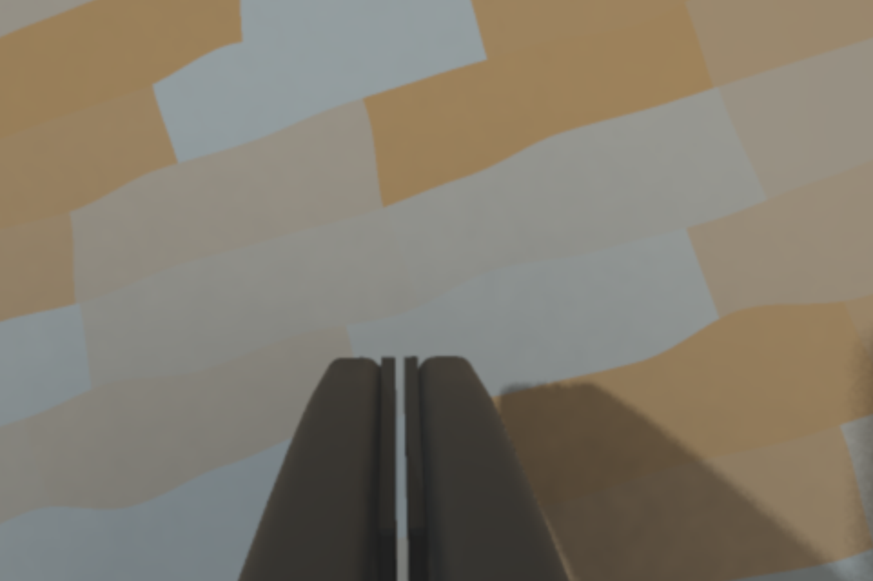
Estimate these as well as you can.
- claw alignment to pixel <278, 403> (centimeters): left: 2.4, then down: 3.5
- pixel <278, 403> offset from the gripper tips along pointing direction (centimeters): 5.2
